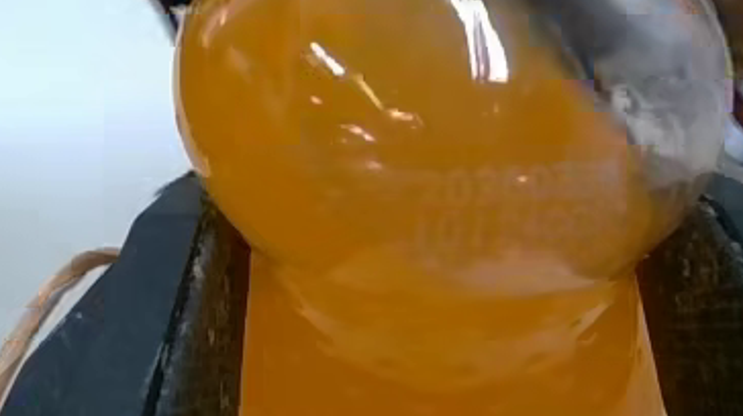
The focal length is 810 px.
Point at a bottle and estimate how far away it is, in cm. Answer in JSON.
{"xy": [454, 76], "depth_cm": 7.0}
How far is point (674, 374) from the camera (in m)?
0.085
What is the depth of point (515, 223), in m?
0.071
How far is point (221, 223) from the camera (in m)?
0.083
